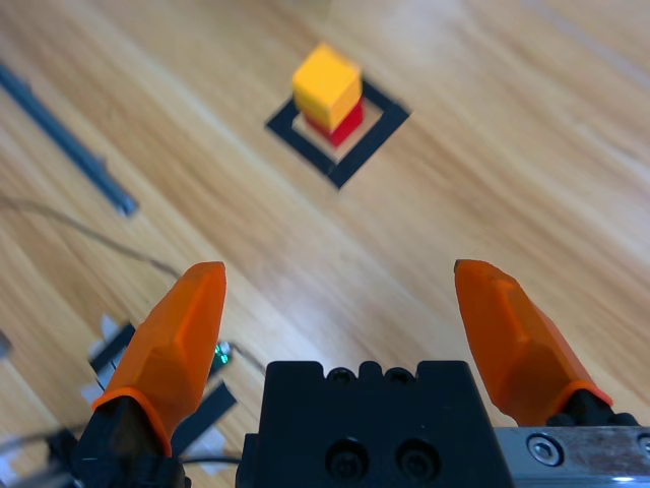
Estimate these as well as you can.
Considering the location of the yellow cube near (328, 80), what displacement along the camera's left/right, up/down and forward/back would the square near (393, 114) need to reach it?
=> left: 0.063 m; up: 0.001 m; back: 0.073 m
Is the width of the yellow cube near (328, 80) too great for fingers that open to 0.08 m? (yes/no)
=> no
